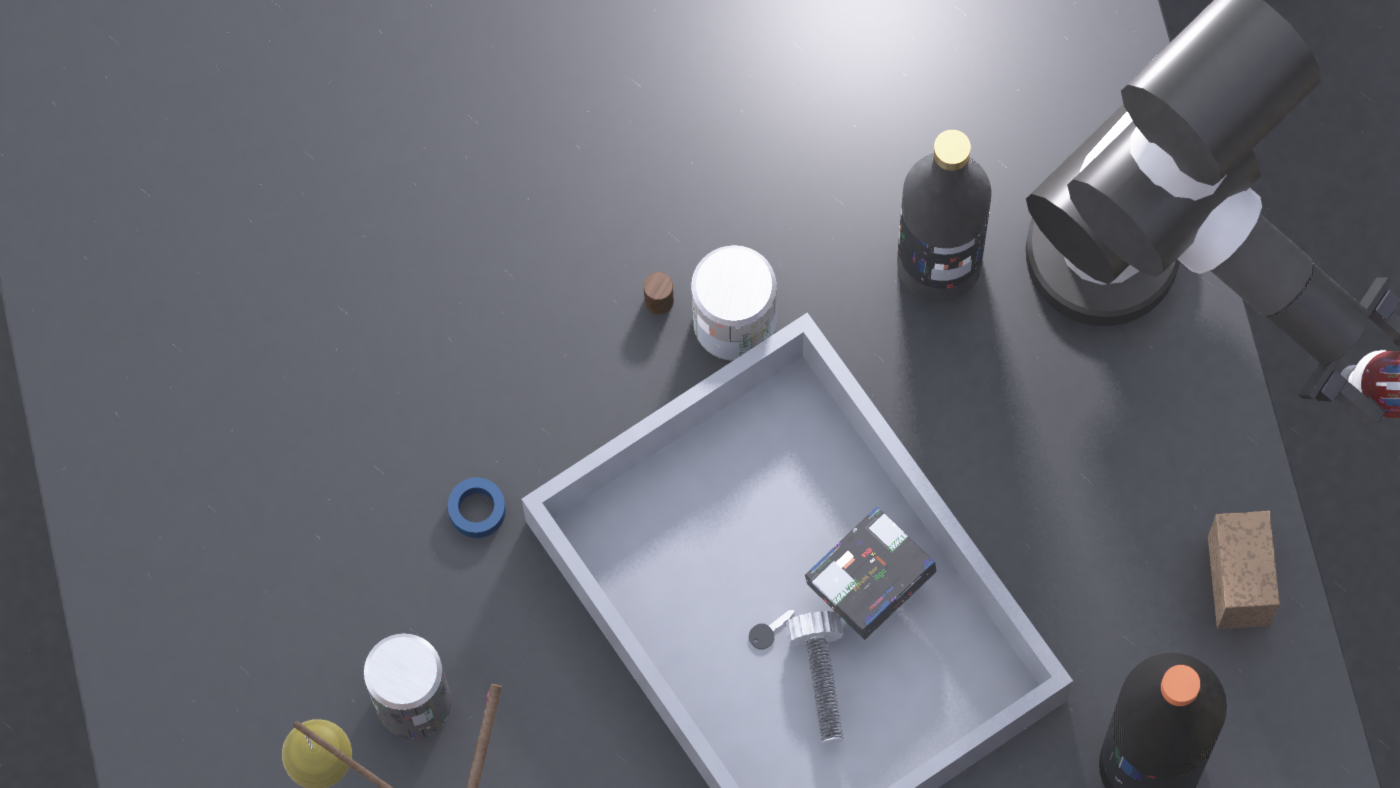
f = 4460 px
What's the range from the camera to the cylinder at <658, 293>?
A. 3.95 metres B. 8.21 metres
A
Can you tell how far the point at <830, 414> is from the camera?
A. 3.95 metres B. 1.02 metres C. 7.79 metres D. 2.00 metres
A
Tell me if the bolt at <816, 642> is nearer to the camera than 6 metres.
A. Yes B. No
A
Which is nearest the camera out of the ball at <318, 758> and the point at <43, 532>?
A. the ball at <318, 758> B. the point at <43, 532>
A
